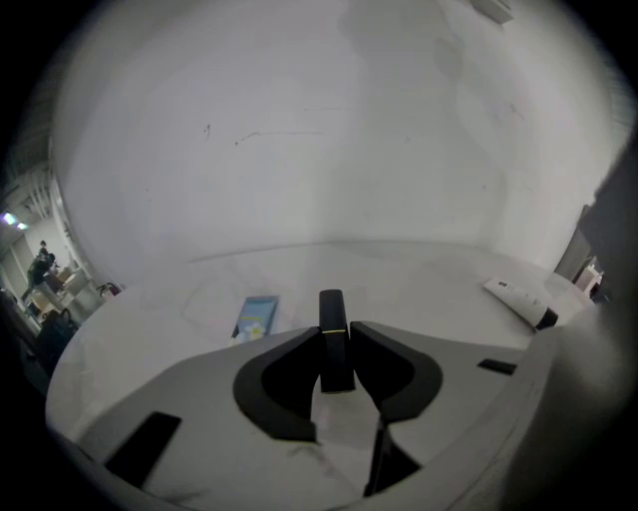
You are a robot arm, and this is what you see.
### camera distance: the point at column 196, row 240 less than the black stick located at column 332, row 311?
no

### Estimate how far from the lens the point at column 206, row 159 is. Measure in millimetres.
~180 millimetres

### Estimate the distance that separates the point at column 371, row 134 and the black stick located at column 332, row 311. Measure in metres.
~0.230 metres

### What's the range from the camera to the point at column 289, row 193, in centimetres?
~21.8 centimetres

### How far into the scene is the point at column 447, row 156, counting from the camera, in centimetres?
~17.8 centimetres

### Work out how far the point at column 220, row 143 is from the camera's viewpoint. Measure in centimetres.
~17.1 centimetres

